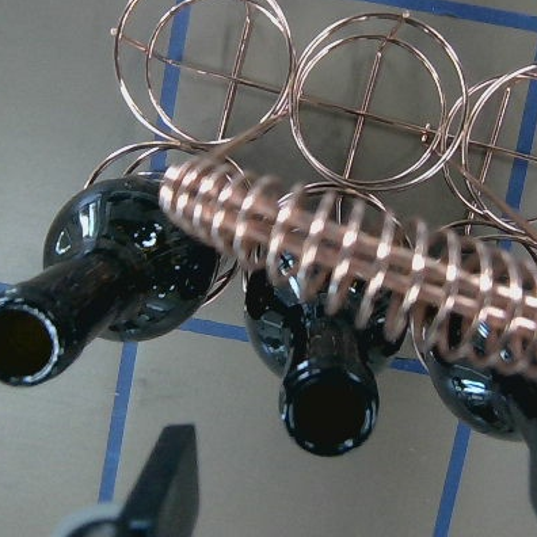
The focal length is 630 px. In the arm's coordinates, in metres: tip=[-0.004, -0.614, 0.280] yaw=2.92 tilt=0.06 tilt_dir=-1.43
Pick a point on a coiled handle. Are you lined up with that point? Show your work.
Coiled handle: pixel (419, 273)
Going straight down, the gripper lands at: (358, 426)
Gap right in the picture ≈ 0.007 m
Gap up in the picture ≈ 0.052 m
Picture right, in the arm's axes = (cos(yaw), sin(yaw)) = (cos(2.92), sin(2.92)) = (-0.976, 0.220)
Picture up, in the arm's axes = (-sin(yaw), cos(yaw)) = (-0.220, -0.976)
Move = gap right × picture right + gap up × picture up = 0.007 × (-0.976, 0.220) + 0.052 × (-0.220, -0.976) = (-0.018, -0.049) m
Target = tip + move = (-0.004, -0.614) + (-0.018, -0.049) = (-0.022, -0.663) m
Distance to move = √((-0.018)² + (-0.049)²) = 0.052 m
Lined up (within 0.02 m)? 0.052 ≥ 0.02, so no
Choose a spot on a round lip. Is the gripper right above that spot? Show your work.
Round lip: pixel (327, 407)
Going straight down, the gripper lands at: (358, 426)
Gap right in the picture ≈ -0.008 m
Gap up in the picture ≈ 0.005 m
Picture right, in the arm's axes = (cos(yaw), sin(yaw)) = (cos(2.92), sin(2.92)) = (-0.976, 0.220)
Picture up, in the arm's axes = (-sin(yaw), cos(yaw)) = (-0.220, -0.976)
Move = gap right × picture right + gap up × picture up = -0.008 × (-0.976, 0.220) + 0.005 × (-0.220, -0.976) = (0.007, -0.007) m
Target = tip + move = (-0.004, -0.614) + (0.007, -0.007) = (0.003, -0.621) m
Distance to move = √(0.007² + (-0.007)²) = 0.010 m
Lined up (within 0.02 m)? 0.010 < 0.02, so yes
